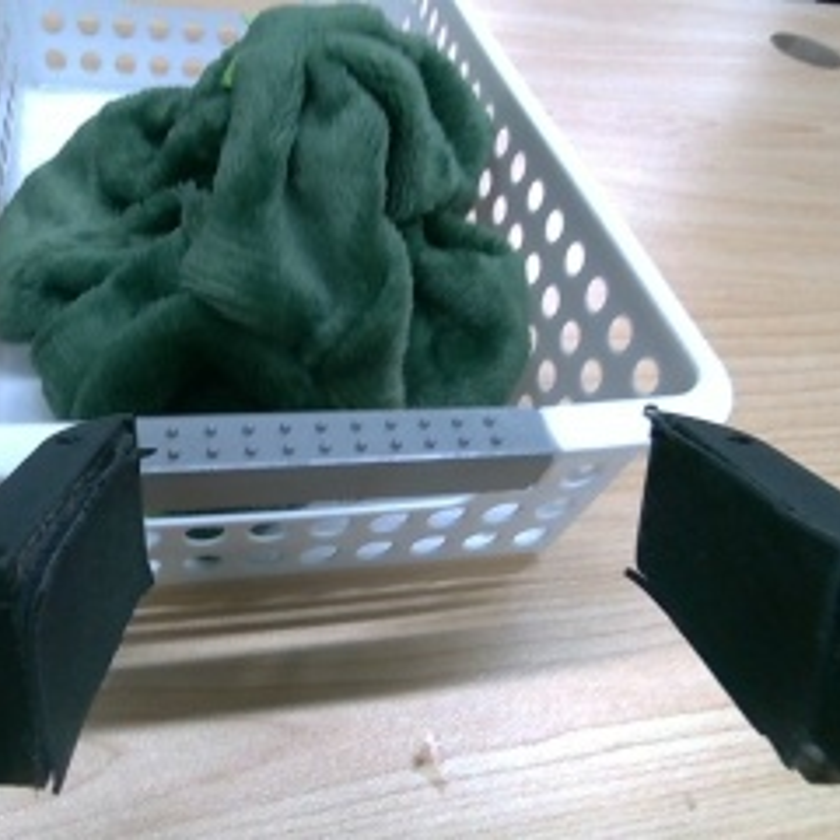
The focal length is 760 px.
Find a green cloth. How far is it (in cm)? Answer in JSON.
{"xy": [239, 260], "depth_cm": 15.4}
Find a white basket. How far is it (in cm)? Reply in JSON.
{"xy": [358, 488], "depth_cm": 13.9}
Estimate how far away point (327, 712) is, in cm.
17.8
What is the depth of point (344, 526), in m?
0.176
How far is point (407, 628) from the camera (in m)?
0.195
